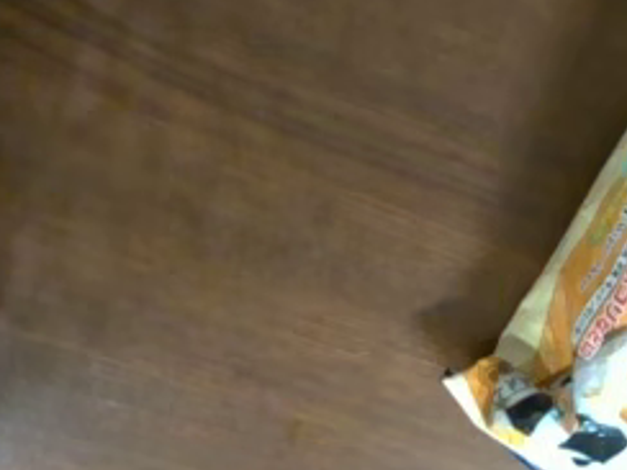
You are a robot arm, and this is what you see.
Please tell me the depth of the spot at column 548, row 363 as seen from the camera.
roughly 300 mm

Please tell me the depth of the spot at column 389, row 270 as seen from the camera.
roughly 335 mm

Please tell me the depth of the spot at column 528, row 44 as seen from the camera.
roughly 319 mm

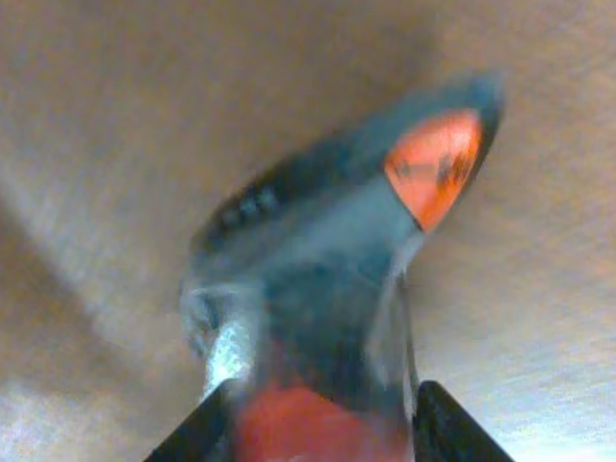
Please tell me the depth of the spot at column 69, row 438 as seen from the camera.
roughly 126 mm

Please tell me the depth of the spot at column 44, row 44 as seen from the camera.
roughly 116 mm

Please tell me the depth of the spot at column 161, row 87 as seen from the camera.
roughly 114 mm

